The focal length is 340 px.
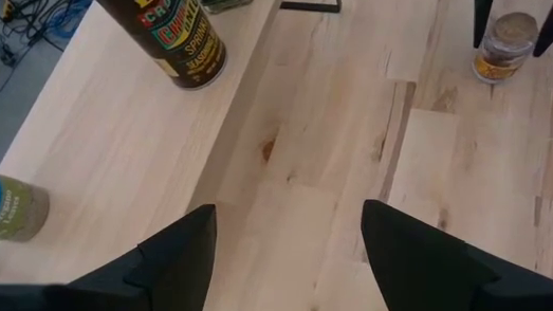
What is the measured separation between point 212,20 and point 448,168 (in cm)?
25.5

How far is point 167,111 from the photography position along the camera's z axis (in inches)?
10.15

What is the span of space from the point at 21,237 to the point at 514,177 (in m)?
0.41

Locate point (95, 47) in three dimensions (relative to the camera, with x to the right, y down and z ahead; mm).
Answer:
(-167, -100, 308)

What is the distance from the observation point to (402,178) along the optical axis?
1.118ft

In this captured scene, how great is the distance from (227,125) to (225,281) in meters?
0.18

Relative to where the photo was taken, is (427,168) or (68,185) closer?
(68,185)

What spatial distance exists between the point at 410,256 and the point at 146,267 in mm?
57

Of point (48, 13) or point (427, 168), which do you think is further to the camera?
point (48, 13)

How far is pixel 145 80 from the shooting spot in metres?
0.28

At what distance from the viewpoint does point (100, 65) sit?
0.30m

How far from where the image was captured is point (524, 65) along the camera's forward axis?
35.1cm

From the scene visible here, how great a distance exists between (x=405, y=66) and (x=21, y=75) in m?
2.10

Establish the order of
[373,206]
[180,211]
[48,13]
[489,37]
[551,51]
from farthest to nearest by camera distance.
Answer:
1. [48,13]
2. [551,51]
3. [489,37]
4. [180,211]
5. [373,206]

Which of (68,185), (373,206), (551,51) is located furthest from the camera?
(551,51)

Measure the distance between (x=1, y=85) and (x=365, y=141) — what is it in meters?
2.20

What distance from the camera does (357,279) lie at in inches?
12.49

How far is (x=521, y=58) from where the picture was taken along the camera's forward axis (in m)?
0.31

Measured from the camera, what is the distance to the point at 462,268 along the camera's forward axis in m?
0.07

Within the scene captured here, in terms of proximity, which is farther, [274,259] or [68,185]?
[274,259]

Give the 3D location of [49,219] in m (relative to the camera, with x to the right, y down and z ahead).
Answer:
(-0.175, 0.049, 0.252)

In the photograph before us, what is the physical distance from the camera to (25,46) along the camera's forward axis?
1.87 m

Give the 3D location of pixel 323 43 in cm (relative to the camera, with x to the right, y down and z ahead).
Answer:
(5.6, -13.6, 42.3)
